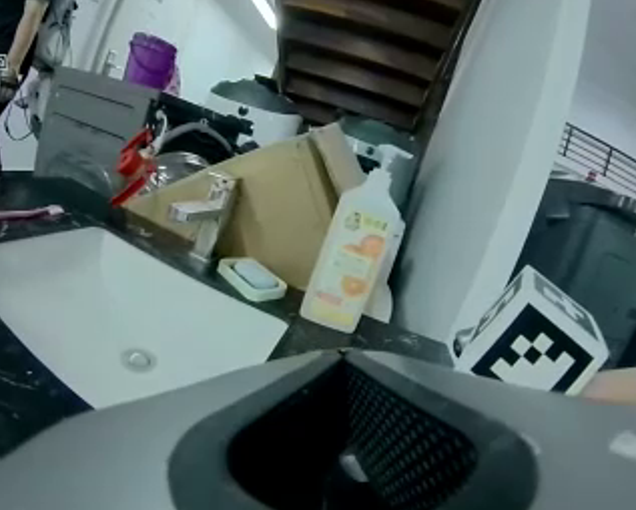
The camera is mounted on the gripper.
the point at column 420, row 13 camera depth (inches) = 57.7
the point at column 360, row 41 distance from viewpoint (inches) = 71.8
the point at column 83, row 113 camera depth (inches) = 31.2
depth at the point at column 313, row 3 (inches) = 63.1
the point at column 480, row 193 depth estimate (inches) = 35.4
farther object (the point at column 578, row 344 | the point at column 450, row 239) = point at column 450, row 239
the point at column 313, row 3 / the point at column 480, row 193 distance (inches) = 68.2
